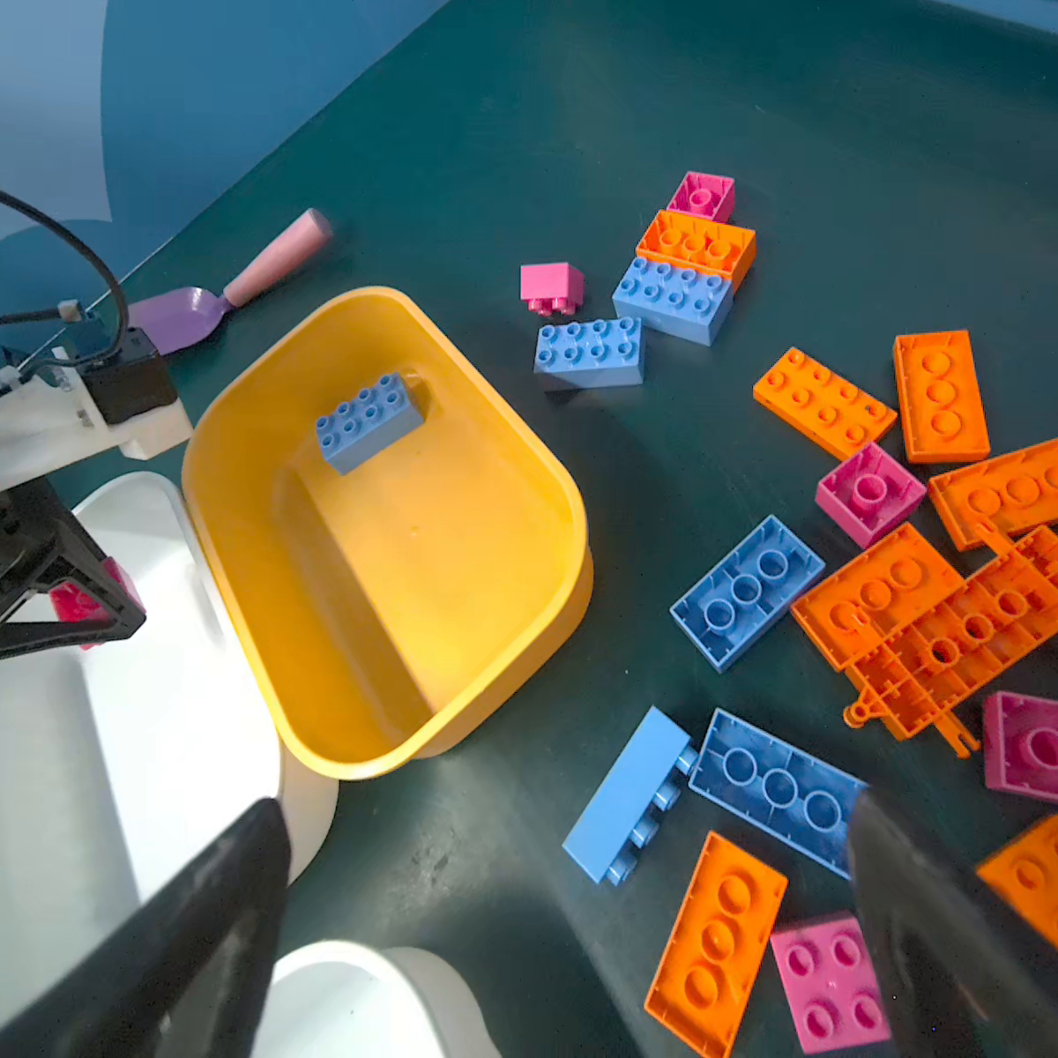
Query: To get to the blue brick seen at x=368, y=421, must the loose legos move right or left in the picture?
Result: Left
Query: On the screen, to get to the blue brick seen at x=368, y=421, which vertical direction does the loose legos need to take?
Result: Up
